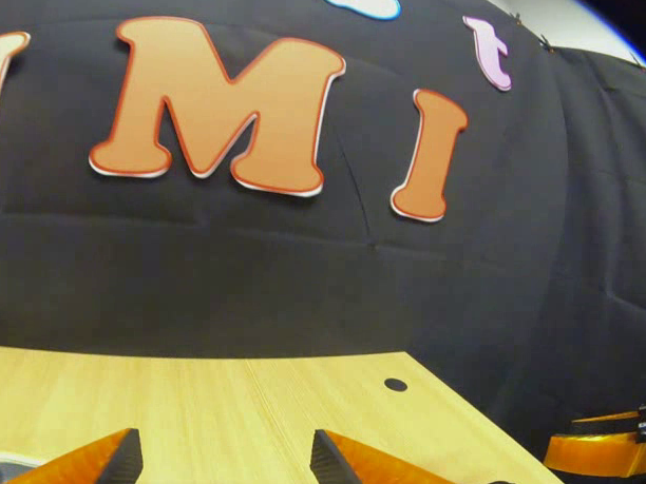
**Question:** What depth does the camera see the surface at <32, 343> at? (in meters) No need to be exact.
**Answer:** Around 0.41 meters.

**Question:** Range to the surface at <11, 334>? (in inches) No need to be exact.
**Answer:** Maybe 15 inches.

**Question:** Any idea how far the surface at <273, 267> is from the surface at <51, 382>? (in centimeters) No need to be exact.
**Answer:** roughly 46 centimeters

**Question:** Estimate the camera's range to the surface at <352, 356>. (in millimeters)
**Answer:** Close to 743 millimeters.

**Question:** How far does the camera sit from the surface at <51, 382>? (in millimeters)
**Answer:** Looks like 376 millimeters.

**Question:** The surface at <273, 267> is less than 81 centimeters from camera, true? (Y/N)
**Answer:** Y.

